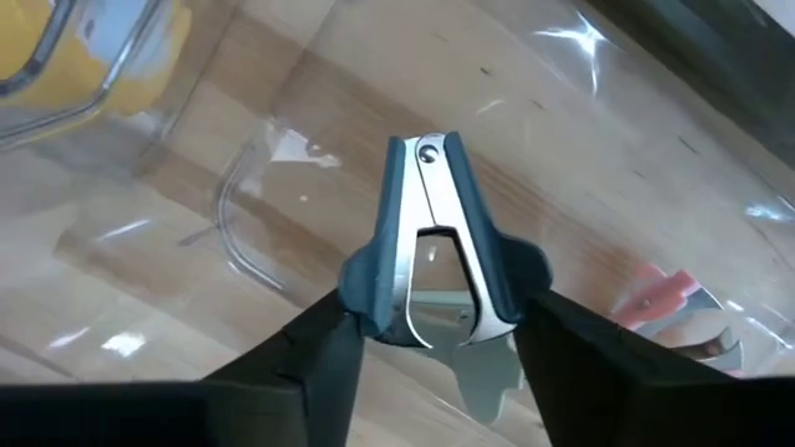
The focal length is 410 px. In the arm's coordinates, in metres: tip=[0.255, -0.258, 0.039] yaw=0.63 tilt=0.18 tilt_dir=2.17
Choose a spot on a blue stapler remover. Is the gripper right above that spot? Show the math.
Blue stapler remover: at (434, 248)
Spot straight below the gripper: (442, 294)
Gap right in the picture: about -0.004 m
Gap up in the picture: about 0.015 m
Picture right, in the arm's axes = (cos(yaw), sin(yaw)) = (cos(0.63), sin(0.63)) = (0.808, 0.589)
Picture up, in the arm's axes = (-sin(yaw), cos(yaw)) = (-0.589, 0.808)
Move = gap right * picture right + gap up * picture up = -0.004 * (0.808, 0.589) + 0.015 * (-0.589, 0.808) = (-0.012, 0.010) m
New position = tip + move = (0.255, -0.258) + (-0.012, 0.010) = (0.243, -0.248) m
Length of the move = sqrt((-0.012)^2 + 0.010^2) = 0.016 m
Lined up (within 0.02 m)? 0.016 < 0.02, so yes
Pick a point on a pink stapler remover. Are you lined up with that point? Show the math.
Pink stapler remover: at (672, 298)
Spot straight below the gripper: (442, 294)
Gap right in the picture: about 0.091 m
Gap up in the picture: about -0.016 m
Picture right, in the arm's axes = (cos(yaw), sin(yaw)) = (cos(0.63), sin(0.63)) = (0.808, 0.589)
Picture up, in the arm's axes = (-sin(yaw), cos(yaw)) = (-0.589, 0.808)
Move = gap right * picture right + gap up * picture up = 0.091 * (0.808, 0.589) + (-0.016) * (-0.589, 0.808) = (0.083, 0.041) m
New position = tip + move = (0.255, -0.258) + (0.083, 0.041) = (0.338, -0.217) m
Length of the move = sqrt(0.083^2 + 0.041^2) = 0.093 m
Lined up (within 0.02 m)? 0.093 >= 0.02, so no
